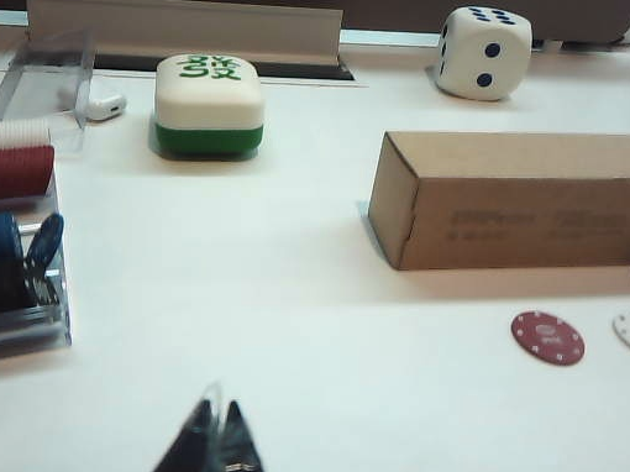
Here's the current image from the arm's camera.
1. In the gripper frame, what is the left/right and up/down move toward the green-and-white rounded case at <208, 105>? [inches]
left: 1.6, down: 2.5
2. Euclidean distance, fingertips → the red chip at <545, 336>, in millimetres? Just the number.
274
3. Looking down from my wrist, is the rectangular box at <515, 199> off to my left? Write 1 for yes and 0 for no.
0
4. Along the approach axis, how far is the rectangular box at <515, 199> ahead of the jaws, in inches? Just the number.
9.1
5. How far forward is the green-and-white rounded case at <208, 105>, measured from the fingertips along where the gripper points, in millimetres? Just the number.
338
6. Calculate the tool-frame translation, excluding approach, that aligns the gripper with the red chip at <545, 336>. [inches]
right: 6.3, down: 5.5
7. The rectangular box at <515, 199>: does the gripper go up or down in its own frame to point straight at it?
down
